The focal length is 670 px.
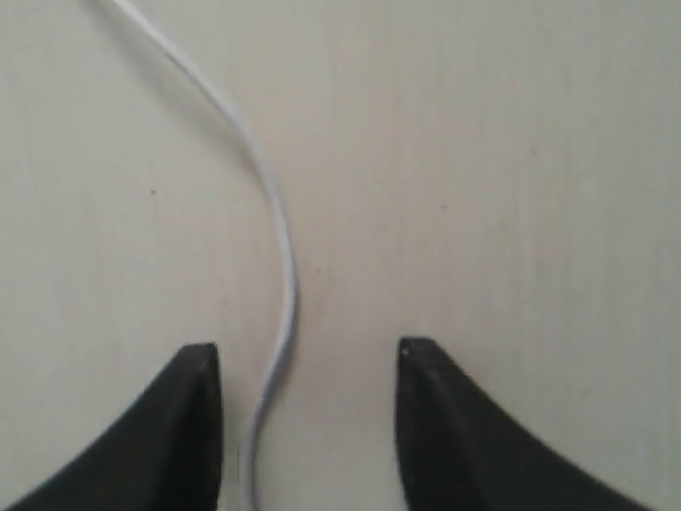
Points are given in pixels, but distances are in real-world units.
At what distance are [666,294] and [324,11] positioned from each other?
0.242 ft

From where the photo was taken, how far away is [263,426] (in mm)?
139

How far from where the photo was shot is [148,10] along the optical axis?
0.370 feet

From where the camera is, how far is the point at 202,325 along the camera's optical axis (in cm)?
13.3

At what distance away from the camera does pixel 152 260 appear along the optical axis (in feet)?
0.425

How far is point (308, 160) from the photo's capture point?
0.118m

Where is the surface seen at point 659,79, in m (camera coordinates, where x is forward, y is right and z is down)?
(0.105, 0.049, -0.027)

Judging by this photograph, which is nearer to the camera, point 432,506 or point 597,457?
point 432,506

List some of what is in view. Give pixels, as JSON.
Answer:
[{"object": "white earphone cable", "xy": [277, 209]}]

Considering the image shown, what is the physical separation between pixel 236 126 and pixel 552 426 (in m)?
0.079

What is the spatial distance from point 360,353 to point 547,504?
58 mm

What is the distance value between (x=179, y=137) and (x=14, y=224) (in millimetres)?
41

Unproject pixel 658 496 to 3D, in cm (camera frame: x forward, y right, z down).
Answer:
(13.0, 5.8, 4.4)

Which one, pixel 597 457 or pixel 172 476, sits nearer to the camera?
pixel 172 476

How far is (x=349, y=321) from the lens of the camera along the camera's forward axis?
12.8cm

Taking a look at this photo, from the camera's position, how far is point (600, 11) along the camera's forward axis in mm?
102

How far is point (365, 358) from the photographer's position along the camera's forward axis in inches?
5.10
